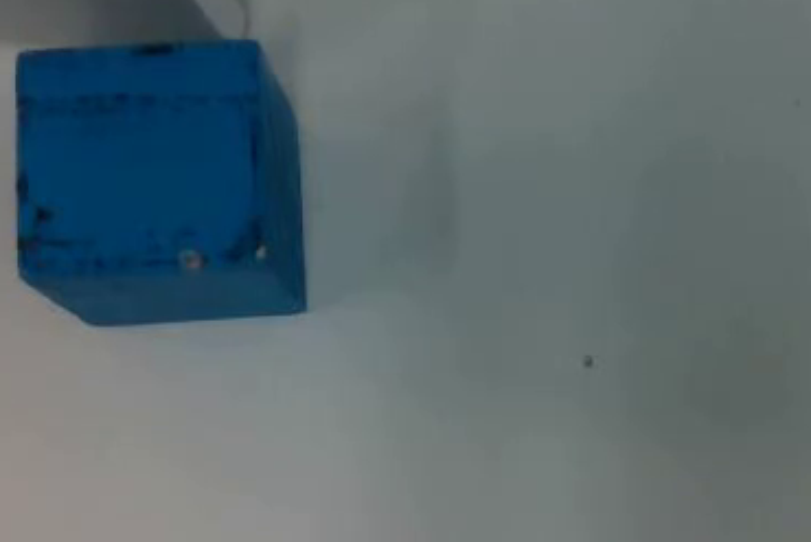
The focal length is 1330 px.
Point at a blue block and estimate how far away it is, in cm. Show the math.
Location: (156, 150)
Endpoints: (151, 46), (164, 322)
Size in pixels = sqrt((164 - 151)^2 + (322 - 46)^2) = 276 px
True size: about 6.3 cm
Distance from the camera = focal length * true size / size in pixels = 1330 * 6.3 / 276 = 30.4 cm
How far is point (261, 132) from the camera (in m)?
0.284
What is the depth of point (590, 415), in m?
0.325
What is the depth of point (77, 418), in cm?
31.8
